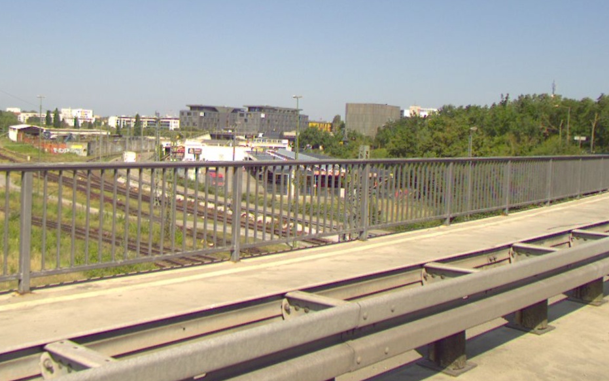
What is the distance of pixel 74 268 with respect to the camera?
4093 cm

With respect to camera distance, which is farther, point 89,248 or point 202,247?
point 202,247

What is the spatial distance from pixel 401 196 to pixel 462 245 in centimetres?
104

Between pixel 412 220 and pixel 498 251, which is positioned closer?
pixel 498 251

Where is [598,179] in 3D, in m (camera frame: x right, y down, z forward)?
(6.99, -0.30, 17.51)

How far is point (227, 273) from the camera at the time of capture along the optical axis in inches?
1808

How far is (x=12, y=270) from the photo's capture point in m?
38.9

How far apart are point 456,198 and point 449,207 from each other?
28cm

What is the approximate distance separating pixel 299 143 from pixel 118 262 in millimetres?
19354

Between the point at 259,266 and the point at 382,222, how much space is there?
40559 millimetres

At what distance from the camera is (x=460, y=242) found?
29.1 feet

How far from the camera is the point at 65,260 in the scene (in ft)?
137

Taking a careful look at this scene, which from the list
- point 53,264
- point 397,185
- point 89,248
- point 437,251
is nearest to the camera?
point 437,251

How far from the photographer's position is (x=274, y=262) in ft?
166

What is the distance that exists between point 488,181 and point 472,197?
2.21ft

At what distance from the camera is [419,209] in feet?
31.5

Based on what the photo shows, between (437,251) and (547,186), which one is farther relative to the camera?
(547,186)

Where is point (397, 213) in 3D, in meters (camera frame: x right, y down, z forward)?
(1.20, 0.29, 9.19)

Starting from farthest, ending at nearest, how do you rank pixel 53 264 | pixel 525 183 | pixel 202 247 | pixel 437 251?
1. pixel 202 247
2. pixel 53 264
3. pixel 525 183
4. pixel 437 251

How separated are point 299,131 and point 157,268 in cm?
1716

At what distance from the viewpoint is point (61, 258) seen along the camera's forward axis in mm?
43088

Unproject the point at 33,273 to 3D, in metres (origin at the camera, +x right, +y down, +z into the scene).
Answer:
(-17.11, 5.19, 39.33)

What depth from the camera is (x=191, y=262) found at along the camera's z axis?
48.5m
